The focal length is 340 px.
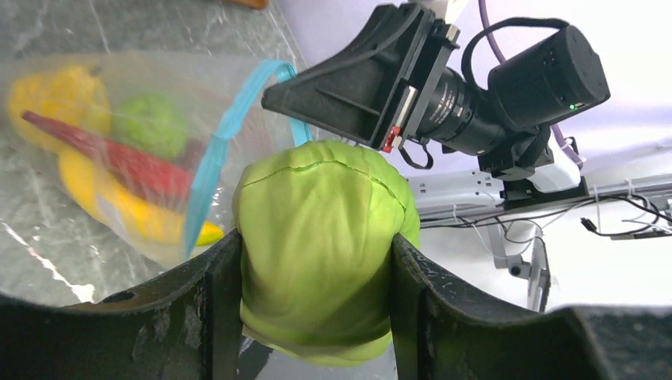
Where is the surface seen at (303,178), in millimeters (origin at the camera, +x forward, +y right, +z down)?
(122, -11, -5)

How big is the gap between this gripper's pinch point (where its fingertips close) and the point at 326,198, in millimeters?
32

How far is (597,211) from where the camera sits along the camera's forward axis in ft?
2.37

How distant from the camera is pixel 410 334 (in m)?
0.09

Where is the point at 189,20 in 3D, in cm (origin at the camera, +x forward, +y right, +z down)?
(48.9, -21.0, -24.8)

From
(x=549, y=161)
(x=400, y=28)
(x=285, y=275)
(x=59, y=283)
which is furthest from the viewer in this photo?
(x=549, y=161)

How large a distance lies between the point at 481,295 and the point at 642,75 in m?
0.80

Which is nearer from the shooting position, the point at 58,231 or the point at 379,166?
the point at 379,166

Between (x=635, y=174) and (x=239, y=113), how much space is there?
33.17 inches

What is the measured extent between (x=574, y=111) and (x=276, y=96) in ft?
0.68

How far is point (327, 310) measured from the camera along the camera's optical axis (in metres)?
0.12

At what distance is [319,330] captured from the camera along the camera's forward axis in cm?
12.0

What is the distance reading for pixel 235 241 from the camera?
12.0 centimetres

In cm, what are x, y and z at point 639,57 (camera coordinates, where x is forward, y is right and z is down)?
(60.7, 54.6, -24.2)

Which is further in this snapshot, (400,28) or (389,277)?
(400,28)

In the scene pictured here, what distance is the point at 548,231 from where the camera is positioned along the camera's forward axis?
2.879 ft

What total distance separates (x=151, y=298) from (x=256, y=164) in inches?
2.59

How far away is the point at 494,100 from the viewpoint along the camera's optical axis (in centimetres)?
26.2

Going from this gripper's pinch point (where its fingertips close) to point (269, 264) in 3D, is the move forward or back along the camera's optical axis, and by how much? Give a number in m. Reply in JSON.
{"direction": "back", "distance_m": 0.032}

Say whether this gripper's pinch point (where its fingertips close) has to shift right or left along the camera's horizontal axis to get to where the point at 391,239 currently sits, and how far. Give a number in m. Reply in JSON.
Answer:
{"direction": "right", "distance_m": 0.027}

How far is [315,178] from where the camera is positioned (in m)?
0.12

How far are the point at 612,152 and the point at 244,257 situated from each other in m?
0.88

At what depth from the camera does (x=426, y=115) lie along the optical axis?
258 millimetres

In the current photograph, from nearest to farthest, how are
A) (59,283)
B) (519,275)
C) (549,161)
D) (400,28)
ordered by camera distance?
(400,28) < (59,283) < (549,161) < (519,275)

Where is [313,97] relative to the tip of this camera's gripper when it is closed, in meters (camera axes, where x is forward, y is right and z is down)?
(0.082, -0.009, -0.081)

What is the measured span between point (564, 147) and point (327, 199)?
411 millimetres

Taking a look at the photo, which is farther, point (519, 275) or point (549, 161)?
point (519, 275)
